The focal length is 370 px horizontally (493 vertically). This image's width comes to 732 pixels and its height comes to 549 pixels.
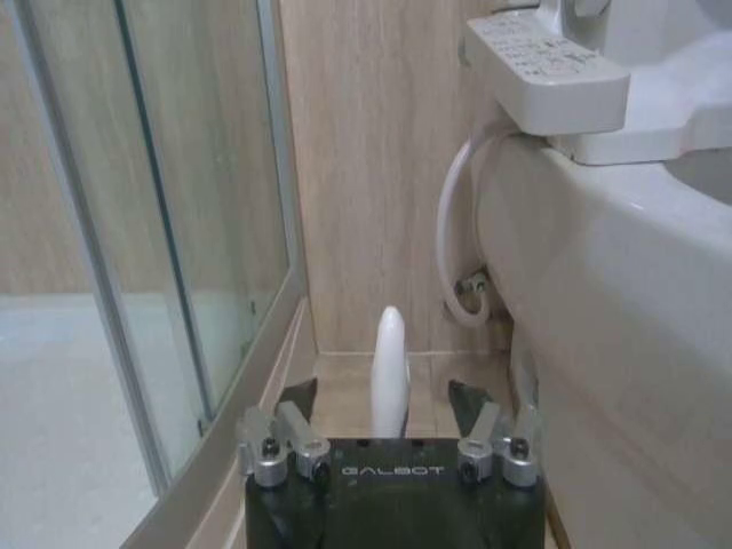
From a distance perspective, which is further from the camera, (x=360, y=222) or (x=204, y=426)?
(x=360, y=222)

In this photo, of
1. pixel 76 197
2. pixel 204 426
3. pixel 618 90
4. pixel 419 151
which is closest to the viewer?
pixel 618 90

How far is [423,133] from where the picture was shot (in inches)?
26.52

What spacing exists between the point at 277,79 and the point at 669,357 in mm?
652

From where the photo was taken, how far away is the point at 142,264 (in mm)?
426

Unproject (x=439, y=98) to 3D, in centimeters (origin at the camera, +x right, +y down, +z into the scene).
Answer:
(12.8, -24.0, 65.7)

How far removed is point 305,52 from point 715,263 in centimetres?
62.8

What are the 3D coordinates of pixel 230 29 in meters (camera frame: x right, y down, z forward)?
(-0.222, -0.307, 0.605)

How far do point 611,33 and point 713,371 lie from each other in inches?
10.44

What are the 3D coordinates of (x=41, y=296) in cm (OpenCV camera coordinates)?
(-77.3, 2.9, 88.6)

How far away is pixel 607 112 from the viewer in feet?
0.776

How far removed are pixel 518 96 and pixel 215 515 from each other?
518 millimetres

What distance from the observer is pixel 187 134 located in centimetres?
51.5

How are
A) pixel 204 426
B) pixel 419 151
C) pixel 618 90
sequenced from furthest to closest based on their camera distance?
pixel 419 151 → pixel 204 426 → pixel 618 90

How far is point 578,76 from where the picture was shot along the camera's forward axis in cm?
23.7

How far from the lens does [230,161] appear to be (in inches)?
24.89

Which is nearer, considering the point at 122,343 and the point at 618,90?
the point at 618,90

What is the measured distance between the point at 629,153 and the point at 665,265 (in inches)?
4.39

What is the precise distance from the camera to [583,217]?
32.1 centimetres

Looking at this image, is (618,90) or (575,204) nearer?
(618,90)

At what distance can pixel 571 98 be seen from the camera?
9.23 inches

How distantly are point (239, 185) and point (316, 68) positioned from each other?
21.1 cm

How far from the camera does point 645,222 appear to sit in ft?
0.875
